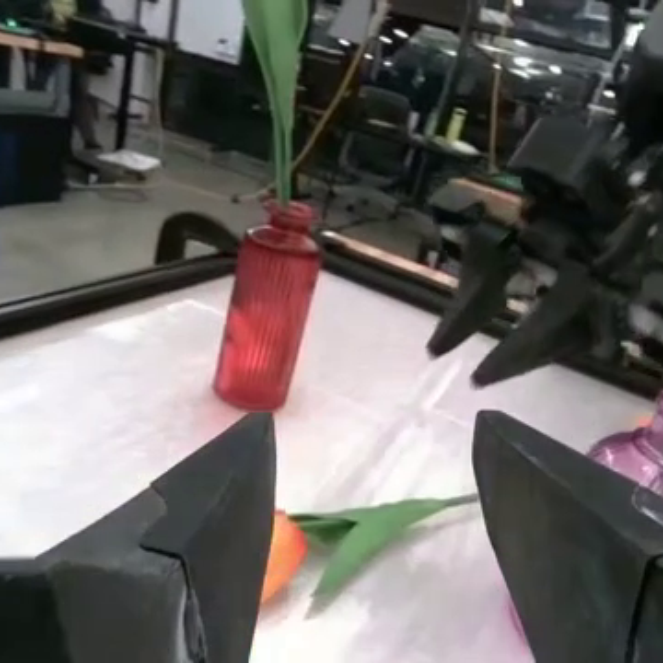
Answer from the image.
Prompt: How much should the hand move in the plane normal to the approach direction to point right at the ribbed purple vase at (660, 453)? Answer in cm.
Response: 12.7 centimetres to the right, 7.1 centimetres down.

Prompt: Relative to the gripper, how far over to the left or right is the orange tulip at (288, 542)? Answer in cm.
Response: 2.5 centimetres to the left.

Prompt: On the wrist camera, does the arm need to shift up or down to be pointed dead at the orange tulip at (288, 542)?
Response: Down.

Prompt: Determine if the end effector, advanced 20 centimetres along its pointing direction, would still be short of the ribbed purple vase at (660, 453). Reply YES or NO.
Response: NO.

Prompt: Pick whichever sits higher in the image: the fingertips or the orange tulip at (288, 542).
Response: The fingertips.

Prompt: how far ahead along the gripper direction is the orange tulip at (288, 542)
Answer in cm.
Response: ~11.8 centimetres.

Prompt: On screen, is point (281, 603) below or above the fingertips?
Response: Below.

